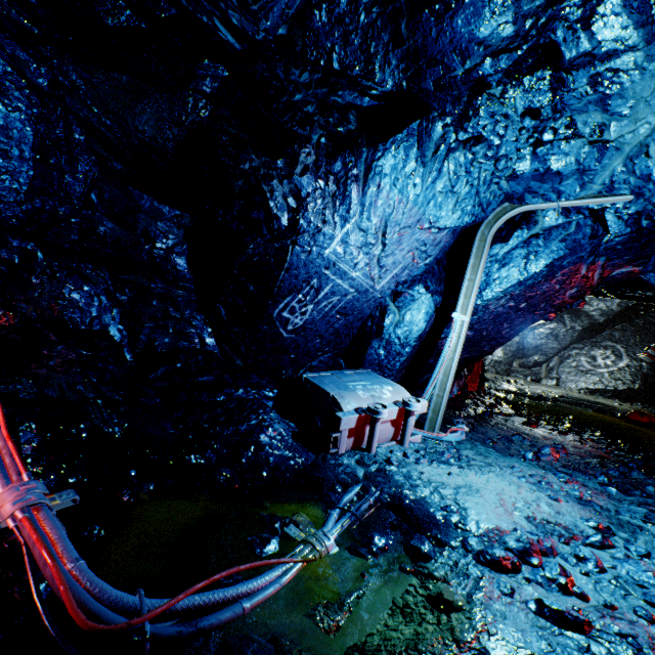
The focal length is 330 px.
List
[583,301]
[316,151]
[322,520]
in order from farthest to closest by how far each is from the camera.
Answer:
[583,301]
[316,151]
[322,520]

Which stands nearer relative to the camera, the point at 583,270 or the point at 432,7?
the point at 432,7

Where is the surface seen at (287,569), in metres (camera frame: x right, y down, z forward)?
(-0.27, 1.59, 2.16)

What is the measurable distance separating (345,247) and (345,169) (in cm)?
98

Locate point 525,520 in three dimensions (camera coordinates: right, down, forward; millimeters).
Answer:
(1950, 1899, 3225)

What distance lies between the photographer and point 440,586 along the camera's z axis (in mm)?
2127

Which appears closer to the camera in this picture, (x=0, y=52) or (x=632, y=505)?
(x=0, y=52)

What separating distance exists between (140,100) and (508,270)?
16.5 feet

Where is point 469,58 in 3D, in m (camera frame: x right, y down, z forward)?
(1.35, -2.56, 3.12)

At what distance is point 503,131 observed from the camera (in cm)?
362

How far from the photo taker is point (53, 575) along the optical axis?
1663 mm

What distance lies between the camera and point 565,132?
3.57 m

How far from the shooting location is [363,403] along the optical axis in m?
4.31

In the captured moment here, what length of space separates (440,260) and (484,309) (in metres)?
1.09

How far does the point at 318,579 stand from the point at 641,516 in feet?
12.5

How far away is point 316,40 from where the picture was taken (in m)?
3.23

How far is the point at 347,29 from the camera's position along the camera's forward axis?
3.15 metres

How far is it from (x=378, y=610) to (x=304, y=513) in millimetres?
1016

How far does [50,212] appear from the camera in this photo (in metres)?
3.48

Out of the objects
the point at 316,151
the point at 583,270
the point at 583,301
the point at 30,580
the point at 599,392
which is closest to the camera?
the point at 30,580

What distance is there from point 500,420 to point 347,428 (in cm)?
525

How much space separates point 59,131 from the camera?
3250 mm

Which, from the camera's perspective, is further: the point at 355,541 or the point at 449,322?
the point at 449,322
